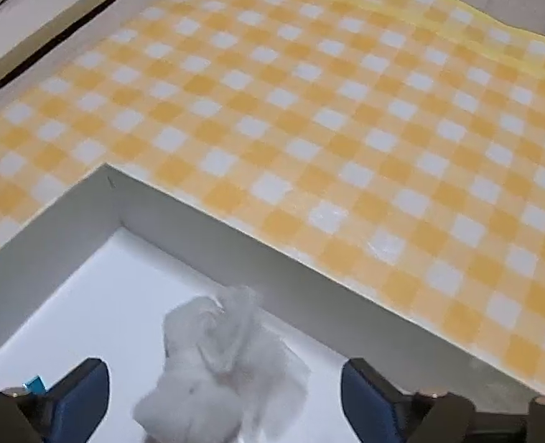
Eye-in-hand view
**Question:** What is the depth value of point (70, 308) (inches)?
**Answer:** 10.5 inches

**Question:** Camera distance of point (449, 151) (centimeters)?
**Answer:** 34.9 centimeters

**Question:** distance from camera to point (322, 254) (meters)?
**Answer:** 0.296 meters

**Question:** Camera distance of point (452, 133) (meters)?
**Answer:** 0.359 meters

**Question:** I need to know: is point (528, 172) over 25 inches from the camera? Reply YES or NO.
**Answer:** NO

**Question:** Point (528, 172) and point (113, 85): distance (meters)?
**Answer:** 0.309 meters

